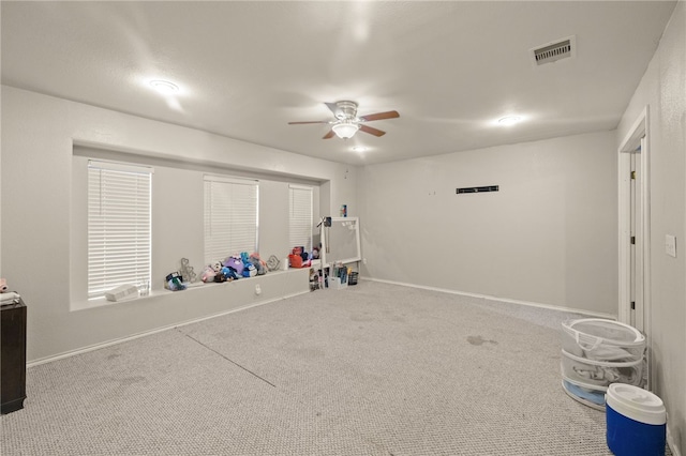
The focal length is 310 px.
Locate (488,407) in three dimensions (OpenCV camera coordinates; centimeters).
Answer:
(104, 128, 221)

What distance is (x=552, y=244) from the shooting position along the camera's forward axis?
4625mm

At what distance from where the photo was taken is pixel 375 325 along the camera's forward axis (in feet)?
12.8

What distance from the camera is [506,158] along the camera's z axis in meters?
5.01

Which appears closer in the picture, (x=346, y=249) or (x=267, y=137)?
(x=267, y=137)

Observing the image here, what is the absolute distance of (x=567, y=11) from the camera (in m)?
1.82

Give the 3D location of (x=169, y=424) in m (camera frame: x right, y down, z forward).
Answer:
(-1.13, 1.29, 2.03)

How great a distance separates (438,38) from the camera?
81.5 inches

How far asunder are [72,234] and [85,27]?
2.33m

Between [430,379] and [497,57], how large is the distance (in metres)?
2.60

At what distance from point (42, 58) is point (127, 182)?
1.71 meters

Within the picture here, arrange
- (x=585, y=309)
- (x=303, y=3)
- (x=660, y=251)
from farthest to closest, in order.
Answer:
1. (x=585, y=309)
2. (x=660, y=251)
3. (x=303, y=3)

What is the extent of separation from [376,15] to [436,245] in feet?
14.9

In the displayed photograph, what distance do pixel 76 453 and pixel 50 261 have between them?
6.58 feet

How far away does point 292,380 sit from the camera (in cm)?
259

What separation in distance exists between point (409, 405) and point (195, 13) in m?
2.91

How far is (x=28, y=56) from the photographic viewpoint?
7.46 ft

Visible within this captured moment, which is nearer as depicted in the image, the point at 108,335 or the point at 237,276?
the point at 108,335

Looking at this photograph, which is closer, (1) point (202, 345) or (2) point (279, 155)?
(1) point (202, 345)

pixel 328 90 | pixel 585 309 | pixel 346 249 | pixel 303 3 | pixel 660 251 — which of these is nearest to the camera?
pixel 303 3

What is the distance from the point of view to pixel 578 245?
4438 millimetres

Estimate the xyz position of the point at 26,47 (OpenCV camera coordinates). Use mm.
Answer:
(-2216, -1264, 2168)

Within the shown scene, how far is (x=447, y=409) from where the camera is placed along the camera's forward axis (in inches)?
86.0
